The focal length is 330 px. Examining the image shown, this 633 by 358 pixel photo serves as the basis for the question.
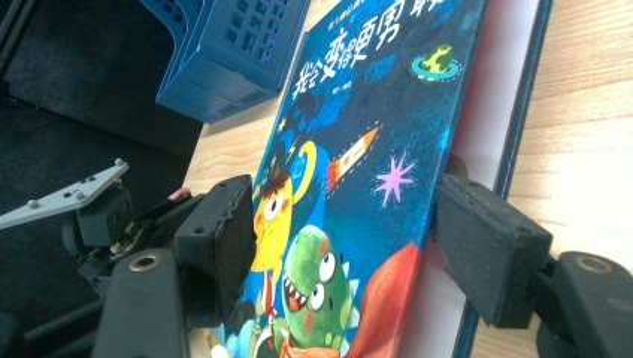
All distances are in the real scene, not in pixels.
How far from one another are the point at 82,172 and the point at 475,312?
1258mm

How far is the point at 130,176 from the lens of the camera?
44.84 inches

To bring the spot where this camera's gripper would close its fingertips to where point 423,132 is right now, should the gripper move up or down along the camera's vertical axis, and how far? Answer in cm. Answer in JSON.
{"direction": "up", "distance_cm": 2.1}

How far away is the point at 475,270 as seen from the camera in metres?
0.07

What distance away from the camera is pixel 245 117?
40.3 cm

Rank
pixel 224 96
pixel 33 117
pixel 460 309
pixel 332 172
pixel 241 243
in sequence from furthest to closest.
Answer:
pixel 33 117, pixel 224 96, pixel 332 172, pixel 460 309, pixel 241 243

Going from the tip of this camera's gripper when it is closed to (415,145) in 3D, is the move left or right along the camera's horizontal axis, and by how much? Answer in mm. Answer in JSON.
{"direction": "right", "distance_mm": 23}

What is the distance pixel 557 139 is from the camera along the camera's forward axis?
0.12 metres

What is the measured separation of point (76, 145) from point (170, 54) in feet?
1.50

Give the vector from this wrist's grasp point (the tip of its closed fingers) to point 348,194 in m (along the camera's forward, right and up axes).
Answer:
(0.027, 0.005, 0.000)

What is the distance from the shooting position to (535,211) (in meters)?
0.11

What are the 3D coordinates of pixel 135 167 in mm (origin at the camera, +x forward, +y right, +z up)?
(1147, -642, 39)

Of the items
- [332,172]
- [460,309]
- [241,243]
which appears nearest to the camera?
[241,243]

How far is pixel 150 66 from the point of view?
1175mm

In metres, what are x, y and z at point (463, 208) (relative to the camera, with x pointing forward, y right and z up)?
(0.077, 0.035, -0.007)

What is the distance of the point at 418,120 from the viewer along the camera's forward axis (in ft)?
0.35

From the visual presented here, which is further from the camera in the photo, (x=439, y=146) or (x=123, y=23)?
(x=123, y=23)

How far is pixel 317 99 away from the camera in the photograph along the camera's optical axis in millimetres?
226

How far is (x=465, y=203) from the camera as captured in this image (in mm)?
77

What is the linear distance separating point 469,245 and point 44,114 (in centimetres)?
130.5

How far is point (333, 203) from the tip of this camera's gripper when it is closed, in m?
0.04

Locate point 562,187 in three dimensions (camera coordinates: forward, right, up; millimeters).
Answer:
(110, 84, -3)

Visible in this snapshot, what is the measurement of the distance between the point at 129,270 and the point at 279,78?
301mm

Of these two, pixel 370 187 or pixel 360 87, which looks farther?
pixel 360 87

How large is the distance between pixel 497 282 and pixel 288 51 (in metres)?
0.32

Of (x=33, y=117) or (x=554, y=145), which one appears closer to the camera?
(x=554, y=145)

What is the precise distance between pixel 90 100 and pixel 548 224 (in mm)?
1304
